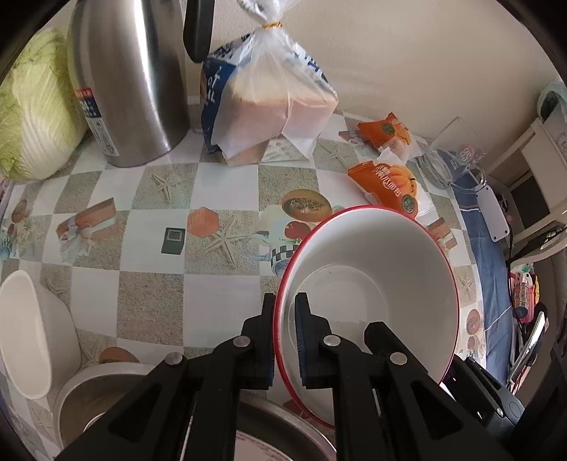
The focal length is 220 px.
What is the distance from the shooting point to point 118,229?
0.165 meters

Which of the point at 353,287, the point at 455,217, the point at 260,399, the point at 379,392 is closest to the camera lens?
the point at 379,392

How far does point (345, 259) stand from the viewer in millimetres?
144

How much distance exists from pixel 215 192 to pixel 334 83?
24.7 cm

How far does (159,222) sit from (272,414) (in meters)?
0.178

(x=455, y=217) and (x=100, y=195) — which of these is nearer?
(x=100, y=195)

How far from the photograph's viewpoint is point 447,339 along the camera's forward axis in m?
0.091

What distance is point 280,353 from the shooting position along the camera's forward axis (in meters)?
0.078

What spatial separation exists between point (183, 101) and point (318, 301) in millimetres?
241

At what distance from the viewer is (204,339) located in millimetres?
153

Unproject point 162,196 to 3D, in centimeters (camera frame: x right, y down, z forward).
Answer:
(-11.8, -4.7, 18.7)

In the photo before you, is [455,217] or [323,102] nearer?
[323,102]

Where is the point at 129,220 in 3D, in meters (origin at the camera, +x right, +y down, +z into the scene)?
(-0.147, -0.022, 0.171)

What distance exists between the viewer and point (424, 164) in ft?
0.945

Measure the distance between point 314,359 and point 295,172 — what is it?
0.649 ft

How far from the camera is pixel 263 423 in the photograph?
0.098m

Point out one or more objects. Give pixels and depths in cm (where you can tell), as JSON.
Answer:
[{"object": "checked tablecloth", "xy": [149, 284], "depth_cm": 15.7}, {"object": "plain white bowl", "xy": [32, 333]}, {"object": "cabbage", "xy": [32, 110]}, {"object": "steel bowl", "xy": [88, 401]}, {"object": "steel kettle", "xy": [127, 82]}, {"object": "glass mug", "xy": [456, 149]}]

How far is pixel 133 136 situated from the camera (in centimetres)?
16.1
